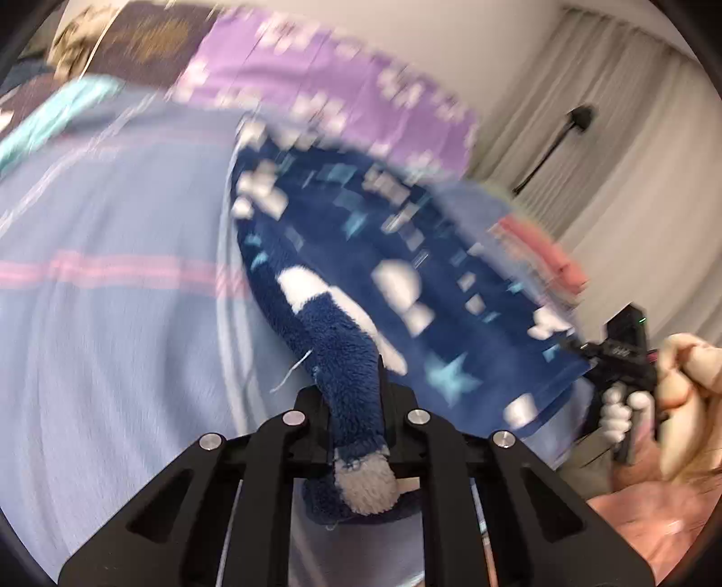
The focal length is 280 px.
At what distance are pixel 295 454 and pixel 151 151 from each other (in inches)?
17.17

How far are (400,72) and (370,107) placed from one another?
0.888 feet

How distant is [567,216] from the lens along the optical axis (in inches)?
40.53

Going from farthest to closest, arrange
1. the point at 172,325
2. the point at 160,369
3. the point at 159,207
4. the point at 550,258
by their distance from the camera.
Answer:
1. the point at 550,258
2. the point at 159,207
3. the point at 172,325
4. the point at 160,369

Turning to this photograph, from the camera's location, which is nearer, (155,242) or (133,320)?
(133,320)

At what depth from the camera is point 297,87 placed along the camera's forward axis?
841 mm

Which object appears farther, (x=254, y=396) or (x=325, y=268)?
(x=325, y=268)

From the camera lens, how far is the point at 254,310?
185 millimetres

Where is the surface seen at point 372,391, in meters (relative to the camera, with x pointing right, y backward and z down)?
(0.005, -0.087, 0.032)

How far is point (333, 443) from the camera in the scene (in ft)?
0.241

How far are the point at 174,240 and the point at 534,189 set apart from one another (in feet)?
5.202

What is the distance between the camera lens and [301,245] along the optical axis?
24.2cm

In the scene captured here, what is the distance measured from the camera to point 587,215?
926mm

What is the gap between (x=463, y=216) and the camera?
65.3 centimetres

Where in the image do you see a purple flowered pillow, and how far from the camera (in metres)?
(339,90), 0.915 metres

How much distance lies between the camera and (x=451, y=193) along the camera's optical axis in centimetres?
91.1

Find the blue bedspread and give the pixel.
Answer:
(113, 339)

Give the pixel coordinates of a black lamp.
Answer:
(582, 118)

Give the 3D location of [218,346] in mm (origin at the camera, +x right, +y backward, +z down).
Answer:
(-86, -155, 32)

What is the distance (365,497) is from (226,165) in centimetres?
39.5

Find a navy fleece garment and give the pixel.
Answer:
(406, 271)
